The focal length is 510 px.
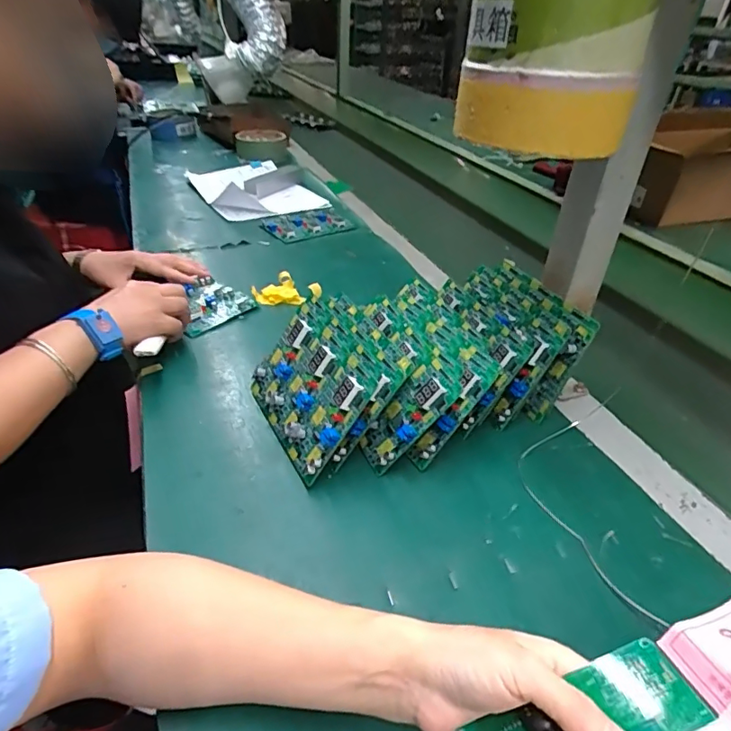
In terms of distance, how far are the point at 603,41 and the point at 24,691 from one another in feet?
1.53

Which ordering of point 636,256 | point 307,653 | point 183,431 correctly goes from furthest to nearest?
point 636,256
point 183,431
point 307,653

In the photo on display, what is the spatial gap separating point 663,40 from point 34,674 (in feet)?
1.75

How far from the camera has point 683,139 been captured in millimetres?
1107

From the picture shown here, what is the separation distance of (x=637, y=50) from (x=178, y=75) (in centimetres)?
172.3

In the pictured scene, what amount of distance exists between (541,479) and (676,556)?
0.360 ft

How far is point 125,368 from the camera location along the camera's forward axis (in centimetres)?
49.7

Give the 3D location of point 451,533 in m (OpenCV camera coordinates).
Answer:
(0.066, 0.128, 0.391)

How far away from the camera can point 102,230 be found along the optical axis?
147.0cm

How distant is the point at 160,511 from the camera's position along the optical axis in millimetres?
397

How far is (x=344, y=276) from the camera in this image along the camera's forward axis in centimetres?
78.4

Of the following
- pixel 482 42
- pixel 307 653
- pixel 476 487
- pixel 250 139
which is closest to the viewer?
pixel 307 653

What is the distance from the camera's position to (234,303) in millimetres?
638

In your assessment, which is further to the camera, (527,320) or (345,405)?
(527,320)

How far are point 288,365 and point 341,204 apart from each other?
593 millimetres

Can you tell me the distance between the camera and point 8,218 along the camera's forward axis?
1.694 feet

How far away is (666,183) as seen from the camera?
95.5cm

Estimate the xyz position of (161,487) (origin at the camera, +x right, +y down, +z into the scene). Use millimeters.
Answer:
(-166, 99, 416)

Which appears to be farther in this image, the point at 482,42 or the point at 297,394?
the point at 297,394

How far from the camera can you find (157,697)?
0.27 metres

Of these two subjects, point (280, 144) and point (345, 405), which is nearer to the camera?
point (345, 405)

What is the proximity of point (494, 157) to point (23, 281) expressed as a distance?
1.16 m

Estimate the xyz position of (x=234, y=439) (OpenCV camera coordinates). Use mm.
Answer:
(-119, 68, 466)
